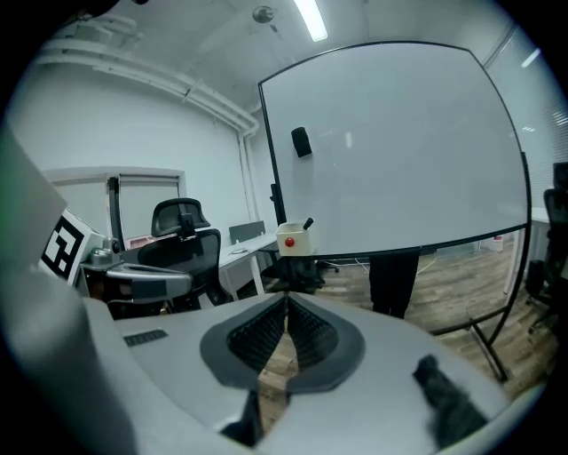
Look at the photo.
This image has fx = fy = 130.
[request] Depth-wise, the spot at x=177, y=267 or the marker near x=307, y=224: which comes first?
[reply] The marker near x=307, y=224
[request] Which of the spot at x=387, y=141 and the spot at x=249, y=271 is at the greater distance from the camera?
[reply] The spot at x=249, y=271
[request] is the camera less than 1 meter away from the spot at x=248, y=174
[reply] No
